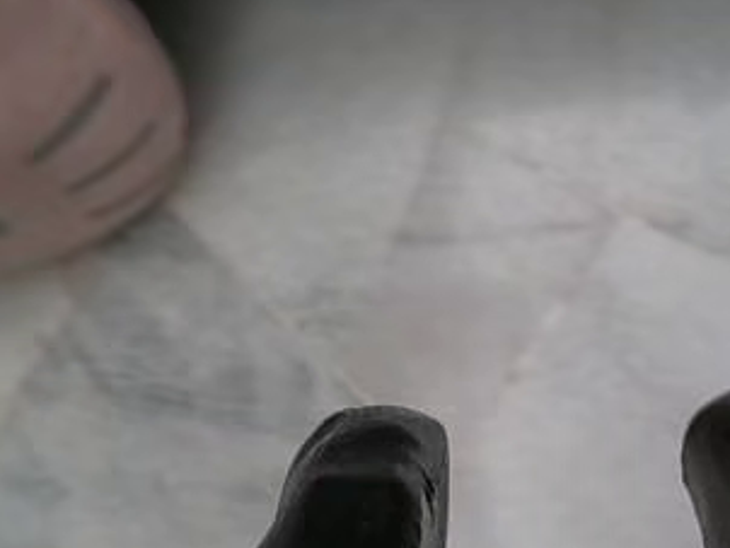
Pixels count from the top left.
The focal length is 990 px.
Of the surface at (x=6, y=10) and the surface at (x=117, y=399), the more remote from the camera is the surface at (x=117, y=399).
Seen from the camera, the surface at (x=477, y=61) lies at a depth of 67.1 centimetres.
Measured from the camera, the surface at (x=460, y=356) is 65.4 centimetres away.
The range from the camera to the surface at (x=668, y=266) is 60.9 centimetres.
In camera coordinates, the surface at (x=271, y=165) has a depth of 71.7 centimetres.
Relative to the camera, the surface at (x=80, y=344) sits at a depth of 76.6 centimetres.
